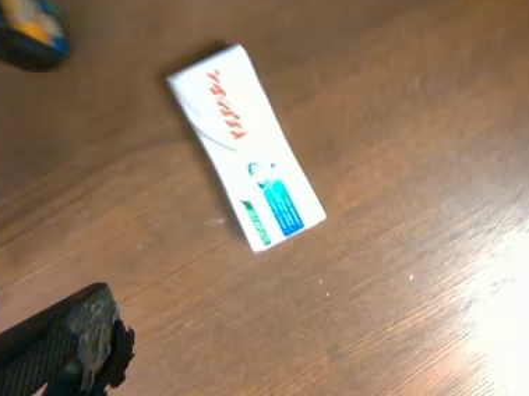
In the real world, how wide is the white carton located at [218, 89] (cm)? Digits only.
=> 4.5
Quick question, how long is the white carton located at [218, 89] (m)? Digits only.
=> 0.121
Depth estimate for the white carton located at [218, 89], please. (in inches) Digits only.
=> 11.0
